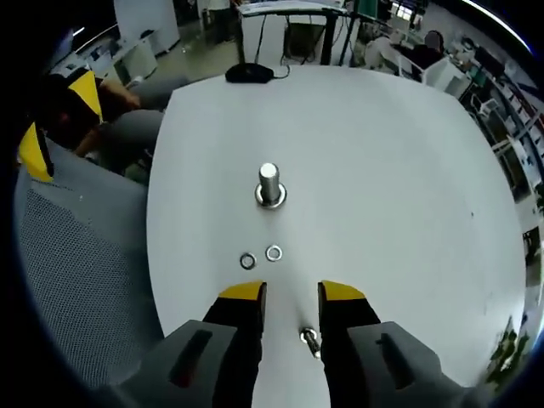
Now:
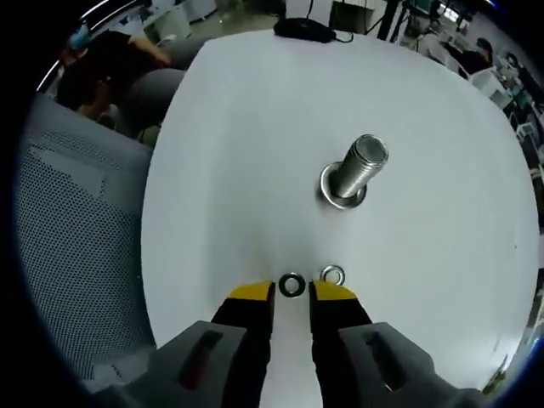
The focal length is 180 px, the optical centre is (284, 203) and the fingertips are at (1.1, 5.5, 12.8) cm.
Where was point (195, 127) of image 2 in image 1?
[175, 171]
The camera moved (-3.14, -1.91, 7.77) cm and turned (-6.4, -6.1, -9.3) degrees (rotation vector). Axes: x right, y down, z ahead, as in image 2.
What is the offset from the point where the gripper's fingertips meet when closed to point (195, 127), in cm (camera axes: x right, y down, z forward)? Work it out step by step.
In image 1: (175, 171)
Lens distortion: too large to triangulate
Depth by eye ≈ 16.3 cm
Right of the camera ≈ -9.5 cm
Down from the camera ≈ -8.1 cm
Offset = (right, down, depth) - fingertips = (-9.5, -8.1, 16.3) - (1.1, 5.5, 12.8) = (-10.6, -13.6, 3.5) cm
Between the fingers? no
